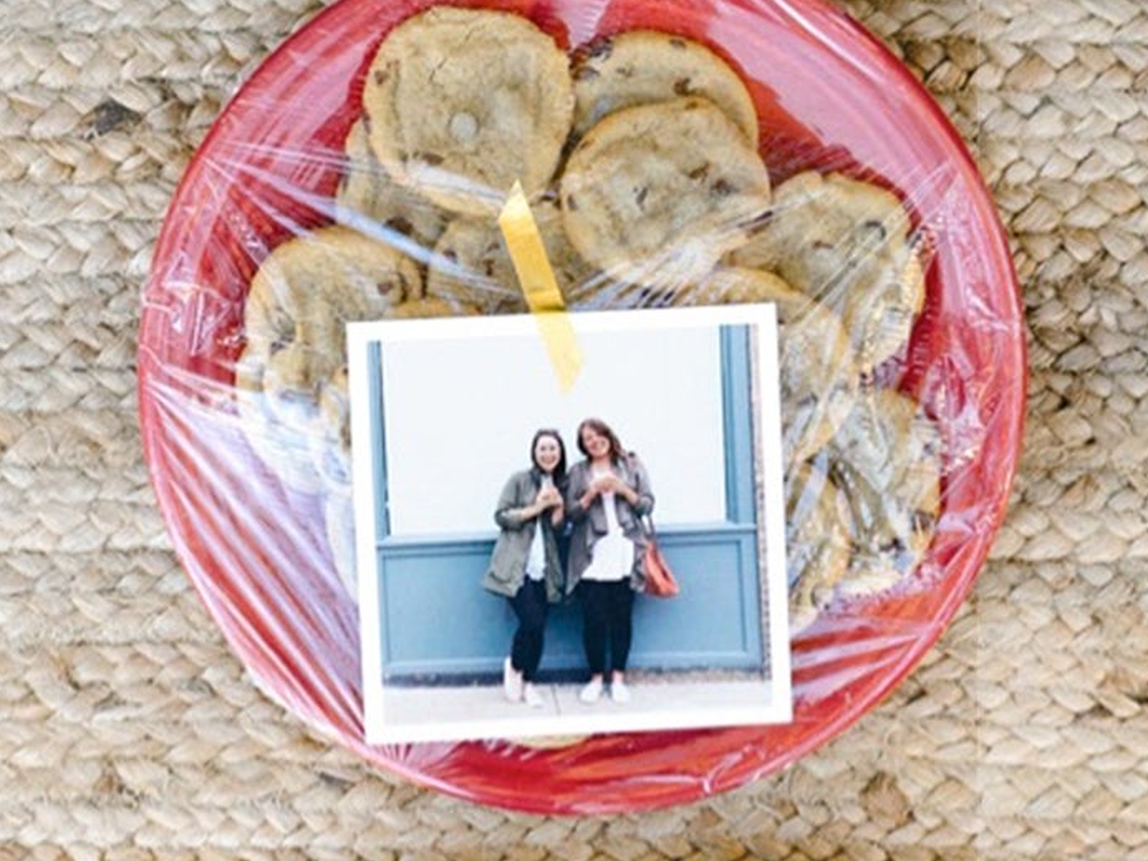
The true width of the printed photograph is 14 centimetres.
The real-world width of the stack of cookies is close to 20 centimetres.
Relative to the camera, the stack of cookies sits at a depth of 79 centimetres.
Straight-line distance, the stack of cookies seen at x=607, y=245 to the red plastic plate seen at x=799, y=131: 7 centimetres.
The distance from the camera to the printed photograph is 78 centimetres.
